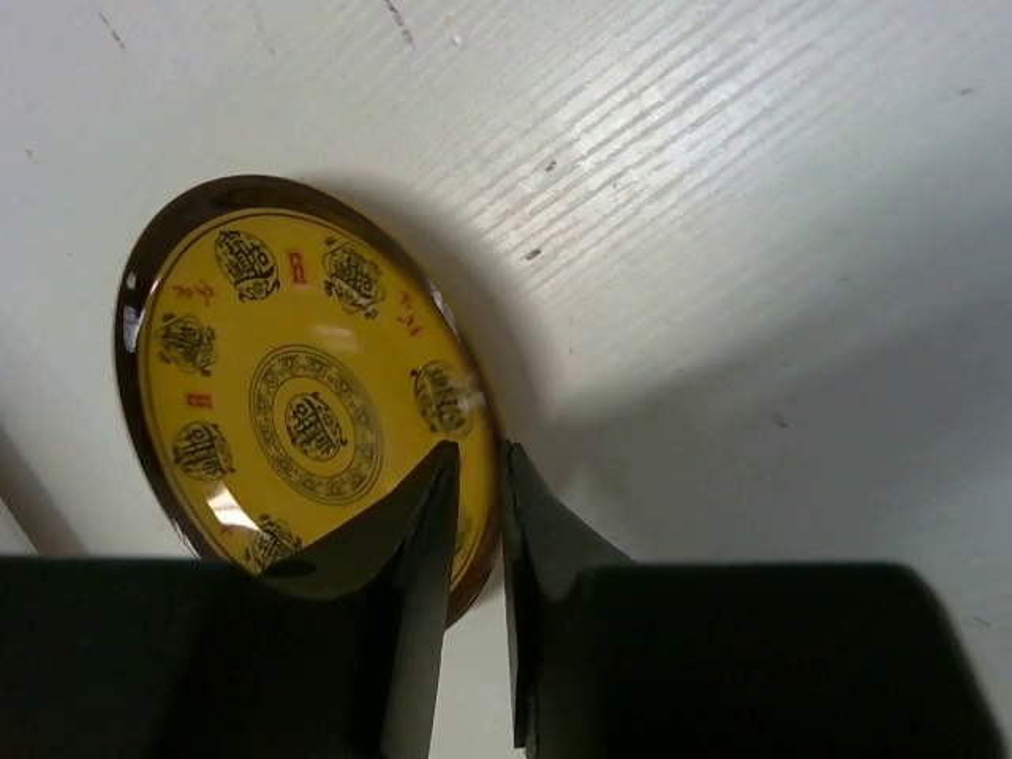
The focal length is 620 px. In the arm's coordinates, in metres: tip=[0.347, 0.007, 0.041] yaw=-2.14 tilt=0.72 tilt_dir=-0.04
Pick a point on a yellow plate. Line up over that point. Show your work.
Yellow plate: at (293, 367)
Where the gripper would land: (524, 423)
Offset right in the image: about -0.079 m
Offset up in the image: about 0.008 m
Image right, in the arm's axes = (cos(yaw), sin(yaw)) = (cos(-2.14), sin(-2.14)) = (-0.539, -0.842)
Image up, in the arm's axes = (-sin(yaw), cos(yaw)) = (0.842, -0.539)
Move = offset right * image right + offset up * image up = -0.079 * (-0.539, -0.842) + 0.008 * (0.842, -0.539) = (0.049, 0.062) m
Target = tip + move = (0.347, 0.007) + (0.049, 0.062) = (0.396, 0.069) m
Distance to move = sqrt(0.049^2 + 0.062^2) = 0.079 m
Already lined up (within 0.02 m)? 0.079 >= 0.02, so no
